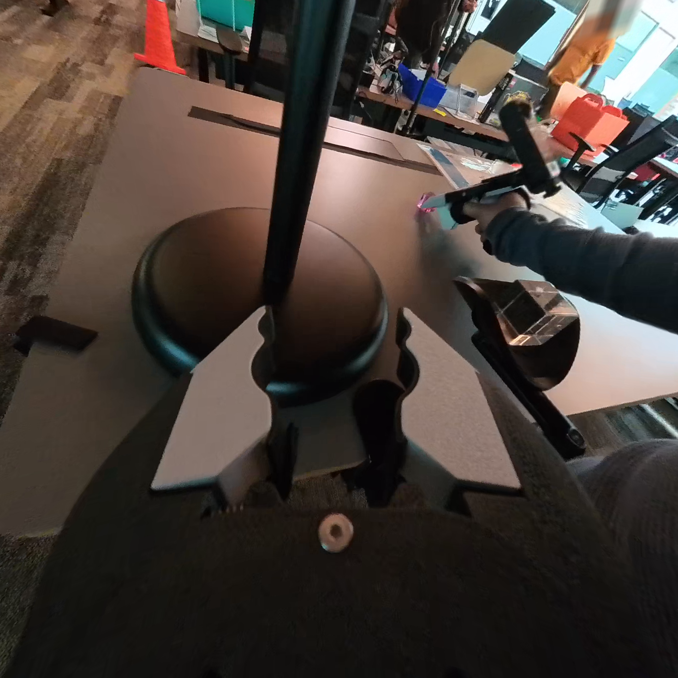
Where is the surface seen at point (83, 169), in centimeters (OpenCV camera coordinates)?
(-139.5, -92.8, 155.5)

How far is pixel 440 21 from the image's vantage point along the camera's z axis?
5.199 ft

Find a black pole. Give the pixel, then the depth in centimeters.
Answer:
(293, 183), 19.8 centimeters

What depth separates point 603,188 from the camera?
2.293 metres

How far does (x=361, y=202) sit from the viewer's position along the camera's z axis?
47.5 cm

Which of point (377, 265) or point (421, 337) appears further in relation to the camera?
point (377, 265)

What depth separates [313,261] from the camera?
0.303 metres

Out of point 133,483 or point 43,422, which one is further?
point 43,422

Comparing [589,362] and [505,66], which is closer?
[589,362]

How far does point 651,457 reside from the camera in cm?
17.9

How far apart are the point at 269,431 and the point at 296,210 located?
18.7 cm

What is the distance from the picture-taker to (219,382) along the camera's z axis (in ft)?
0.287

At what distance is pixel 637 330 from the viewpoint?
49.0cm

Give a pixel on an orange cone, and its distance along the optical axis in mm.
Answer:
[158,36], 2376 mm

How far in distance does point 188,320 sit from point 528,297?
265 millimetres

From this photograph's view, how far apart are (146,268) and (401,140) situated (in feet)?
2.433

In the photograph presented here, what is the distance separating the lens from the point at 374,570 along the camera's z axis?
0.150 feet

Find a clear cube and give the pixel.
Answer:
(535,315)

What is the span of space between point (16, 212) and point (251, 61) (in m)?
1.224

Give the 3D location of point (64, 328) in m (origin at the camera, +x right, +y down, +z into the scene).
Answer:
(-0.210, -0.008, 0.218)
